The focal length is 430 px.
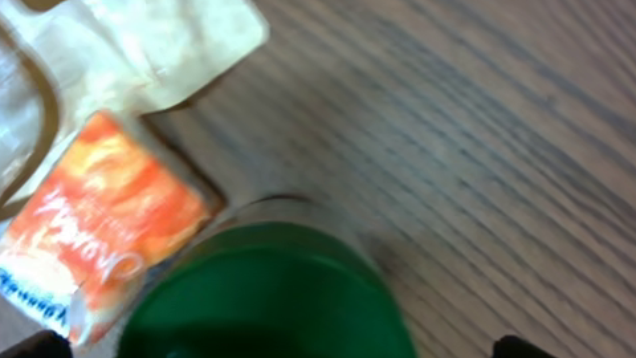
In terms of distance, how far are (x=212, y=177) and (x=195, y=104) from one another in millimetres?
29

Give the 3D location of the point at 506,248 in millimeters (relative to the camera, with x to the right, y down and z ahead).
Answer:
(73, 27, 170)

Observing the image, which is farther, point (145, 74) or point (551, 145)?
point (551, 145)

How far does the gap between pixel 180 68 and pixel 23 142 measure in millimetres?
61

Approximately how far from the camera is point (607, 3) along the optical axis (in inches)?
6.52

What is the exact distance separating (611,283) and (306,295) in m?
0.148

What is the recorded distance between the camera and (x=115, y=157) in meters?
0.135

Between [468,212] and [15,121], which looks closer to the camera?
[15,121]

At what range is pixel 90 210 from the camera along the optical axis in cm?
13.5

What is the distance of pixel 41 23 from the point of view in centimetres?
13.4

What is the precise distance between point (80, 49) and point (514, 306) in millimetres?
184

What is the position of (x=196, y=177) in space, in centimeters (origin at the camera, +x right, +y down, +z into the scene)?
(-4.6, -0.1, 15.9)

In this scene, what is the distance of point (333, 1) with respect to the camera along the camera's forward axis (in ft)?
0.537

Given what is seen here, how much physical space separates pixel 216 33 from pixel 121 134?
0.048 meters

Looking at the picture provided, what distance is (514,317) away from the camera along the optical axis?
0.561 ft

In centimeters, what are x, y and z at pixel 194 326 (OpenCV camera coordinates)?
(-2.4, 2.8, 7.9)

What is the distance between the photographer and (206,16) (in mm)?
149

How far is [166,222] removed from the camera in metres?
0.139

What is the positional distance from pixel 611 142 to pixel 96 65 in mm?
189

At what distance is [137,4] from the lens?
0.459 feet
